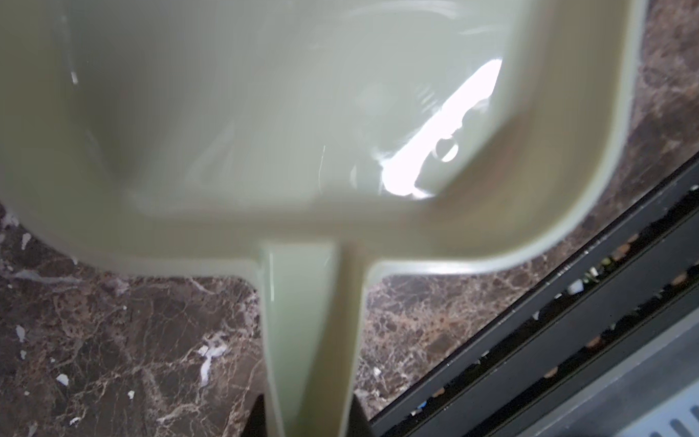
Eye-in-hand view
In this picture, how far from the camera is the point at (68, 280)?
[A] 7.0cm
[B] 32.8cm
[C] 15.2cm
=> C
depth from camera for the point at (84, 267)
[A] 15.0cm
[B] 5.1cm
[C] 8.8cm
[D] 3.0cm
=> A
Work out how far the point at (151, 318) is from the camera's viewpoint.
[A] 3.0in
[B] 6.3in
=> B
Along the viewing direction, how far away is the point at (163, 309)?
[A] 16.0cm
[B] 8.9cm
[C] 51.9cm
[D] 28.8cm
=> A
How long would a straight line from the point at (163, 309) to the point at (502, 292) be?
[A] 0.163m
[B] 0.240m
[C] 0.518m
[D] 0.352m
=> A
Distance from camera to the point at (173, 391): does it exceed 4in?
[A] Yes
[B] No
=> A
